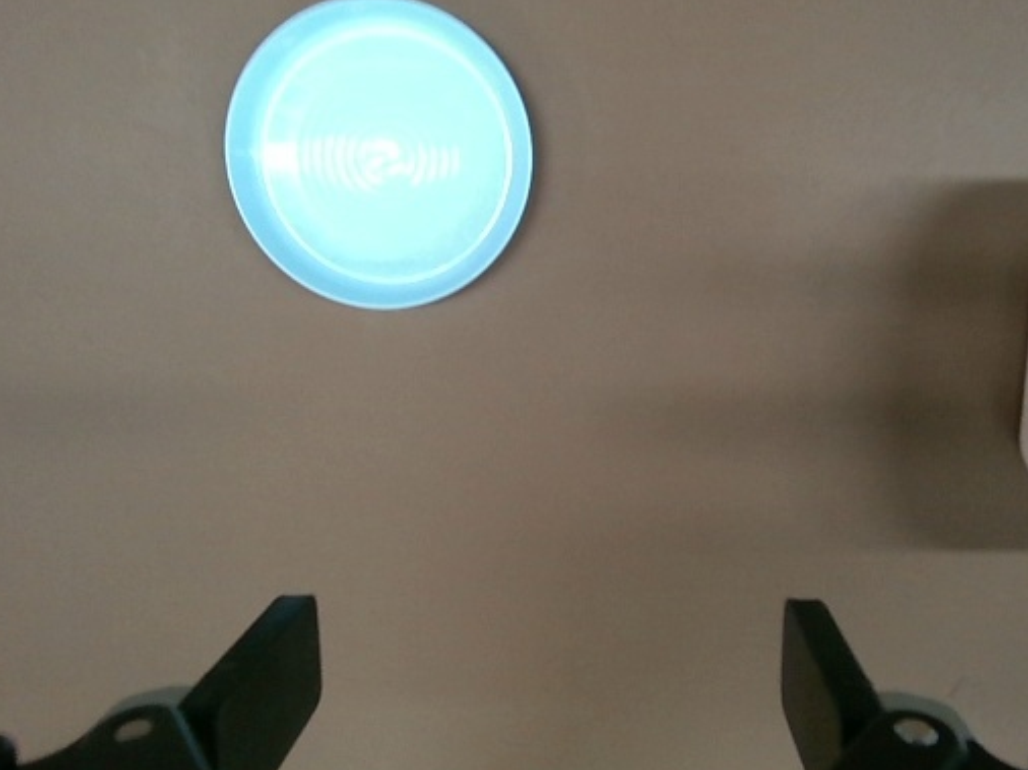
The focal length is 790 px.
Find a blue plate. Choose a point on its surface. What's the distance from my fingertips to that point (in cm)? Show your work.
Where the fingertips would meet: at (550, 643), depth ≈ 16.4 cm
Blue plate: at (378, 149), depth ≈ 48.9 cm
Forward = object depth - fingertip depth = 48.9 - 16.4 = 32.5 cm
Right of the fingertips ≈ -12.7 cm
Down from the fingertips ≈ -18.5 cm
Straight-line distance = sqrt(forward^2 + right^2 + down^2) = sqrt(32.5^2 + (-12.7)^2 + (-18.5)^2) = 39.5 cm
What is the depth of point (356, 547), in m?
0.54
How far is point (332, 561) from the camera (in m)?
0.54
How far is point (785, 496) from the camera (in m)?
0.54
